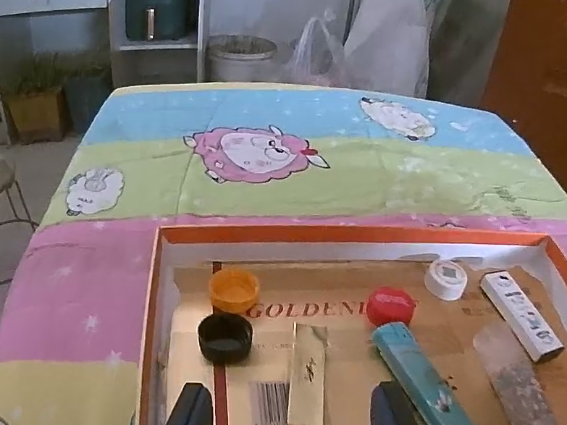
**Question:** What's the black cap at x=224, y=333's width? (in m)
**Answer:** Just about 0.029 meters.

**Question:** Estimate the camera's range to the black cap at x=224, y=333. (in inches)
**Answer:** Close to 9.6 inches.

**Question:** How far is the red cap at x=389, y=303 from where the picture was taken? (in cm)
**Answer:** Approximately 27.3 centimeters.

